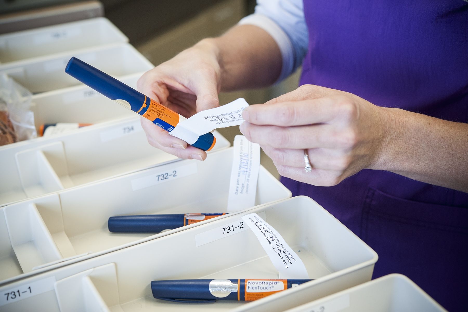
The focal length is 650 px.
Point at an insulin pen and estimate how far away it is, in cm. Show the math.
Pixel: (220, 289)
Edges: (152, 291), (311, 279)
Apparent size = √((311 − 152)² + (291 − 279)²) = 159 px
True size ≈ 13.9 cm
Depth = focal length × true size / apparent size = 650 × 13.9 / 159 = 56.8 cm
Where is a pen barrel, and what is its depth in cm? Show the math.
Pixel: (134, 100)
Edges: (67, 63), (212, 146)
Apparent size = √((212 − 67)² + (146 − 63)²) = 167 px
True size ≈ 15.6 cm
Depth = focal length × true size / apparent size = 650 × 15.6 / 167 = 60.7 cm
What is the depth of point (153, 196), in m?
0.698
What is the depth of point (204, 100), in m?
0.660
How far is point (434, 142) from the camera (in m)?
0.581
